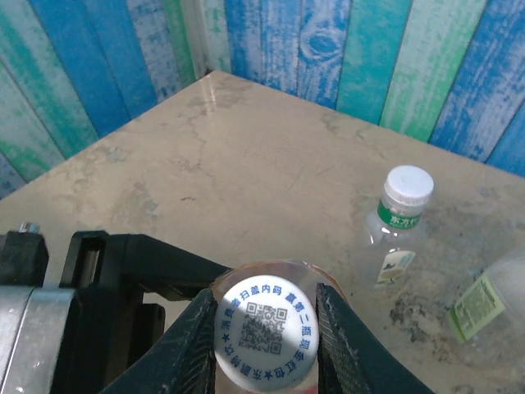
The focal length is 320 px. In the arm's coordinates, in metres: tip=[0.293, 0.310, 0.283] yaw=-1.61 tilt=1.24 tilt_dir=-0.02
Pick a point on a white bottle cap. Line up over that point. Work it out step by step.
White bottle cap: pixel (267, 332)
Going straight down, the gripper lands at: (267, 304)
Error right in the image: about 0.000 m
Error up in the image: about -0.012 m
Image right, in the arm's axes = (cos(yaw), sin(yaw)) = (cos(-1.61), sin(-1.61)) = (-0.039, -0.999)
Image up, in the arm's axes = (-sin(yaw), cos(yaw)) = (0.999, -0.039)
Move = error right * image right + error up * image up = 0.000 * (-0.039, -0.999) + (-0.012) * (0.999, -0.039) = (-0.012, 0.000) m
New position = tip + move = (0.293, 0.310) + (-0.012, 0.000) = (0.281, 0.310) m
Length of the move = sqrt((-0.012)^2 + 0.000^2) = 0.012 m
Lined up already (within 0.02 m)? 0.012 < 0.02, so yes
